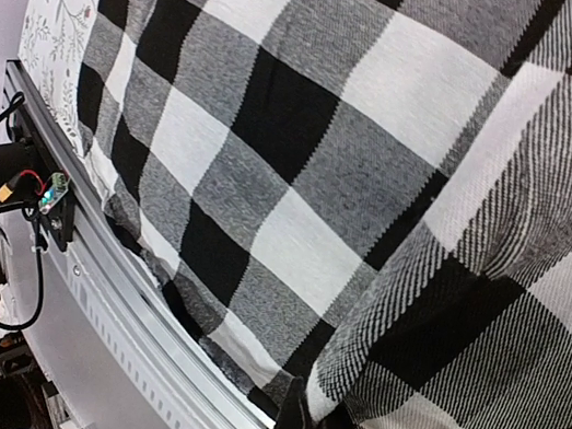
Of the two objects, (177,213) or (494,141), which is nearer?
(494,141)

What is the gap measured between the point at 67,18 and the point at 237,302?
0.942ft

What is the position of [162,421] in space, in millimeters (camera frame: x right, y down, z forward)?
(-111, 183, 284)

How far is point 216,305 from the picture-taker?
0.184 meters

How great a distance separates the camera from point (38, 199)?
323mm

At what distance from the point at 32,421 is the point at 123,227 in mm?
2746

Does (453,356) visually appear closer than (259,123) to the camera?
Yes

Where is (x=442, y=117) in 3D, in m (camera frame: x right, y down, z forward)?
(0.047, -0.029, 0.104)

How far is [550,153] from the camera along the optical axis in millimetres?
77

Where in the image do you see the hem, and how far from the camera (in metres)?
[395, 378], 0.116 metres

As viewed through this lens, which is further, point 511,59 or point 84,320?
point 84,320

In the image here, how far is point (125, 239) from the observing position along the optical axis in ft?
0.747

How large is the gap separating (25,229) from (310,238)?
1.509 ft

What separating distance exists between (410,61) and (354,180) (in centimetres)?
4.5

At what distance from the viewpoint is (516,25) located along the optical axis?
8.4 cm

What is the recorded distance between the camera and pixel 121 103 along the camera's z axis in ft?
0.661

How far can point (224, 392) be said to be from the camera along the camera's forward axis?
0.215 meters

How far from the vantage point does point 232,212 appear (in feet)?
0.541
